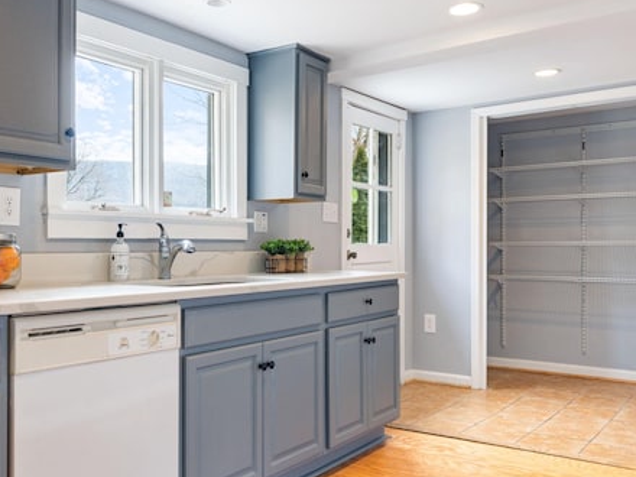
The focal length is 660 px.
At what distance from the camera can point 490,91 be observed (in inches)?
177

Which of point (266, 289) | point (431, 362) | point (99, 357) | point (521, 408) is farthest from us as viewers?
point (431, 362)

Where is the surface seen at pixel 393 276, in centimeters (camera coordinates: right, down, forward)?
(40, 20, 351)

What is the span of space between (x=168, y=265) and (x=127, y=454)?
104 centimetres

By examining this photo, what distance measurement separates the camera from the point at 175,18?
2.97 meters

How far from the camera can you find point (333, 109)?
4089 millimetres

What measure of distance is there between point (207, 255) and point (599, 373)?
358 cm

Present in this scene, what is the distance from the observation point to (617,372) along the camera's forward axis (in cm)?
523

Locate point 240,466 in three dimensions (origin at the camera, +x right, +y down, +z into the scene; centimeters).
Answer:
(-29, 84, 241)

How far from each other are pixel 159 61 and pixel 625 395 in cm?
382

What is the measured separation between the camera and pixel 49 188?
2.44m

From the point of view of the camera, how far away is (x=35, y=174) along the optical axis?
7.61ft

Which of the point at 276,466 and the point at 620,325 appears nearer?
the point at 276,466

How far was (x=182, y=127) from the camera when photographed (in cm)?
322

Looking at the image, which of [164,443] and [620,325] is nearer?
[164,443]

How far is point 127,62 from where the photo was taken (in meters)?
2.86

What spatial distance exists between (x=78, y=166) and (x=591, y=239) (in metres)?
4.09

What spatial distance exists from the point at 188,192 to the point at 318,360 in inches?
42.0

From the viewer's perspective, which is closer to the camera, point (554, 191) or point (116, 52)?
point (116, 52)

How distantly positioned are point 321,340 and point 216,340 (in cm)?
70

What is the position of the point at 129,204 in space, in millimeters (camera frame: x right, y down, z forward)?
(-849, -153, 2894)

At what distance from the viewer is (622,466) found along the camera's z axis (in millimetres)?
3174

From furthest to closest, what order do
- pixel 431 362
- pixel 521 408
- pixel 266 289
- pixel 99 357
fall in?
pixel 431 362 > pixel 521 408 > pixel 266 289 > pixel 99 357
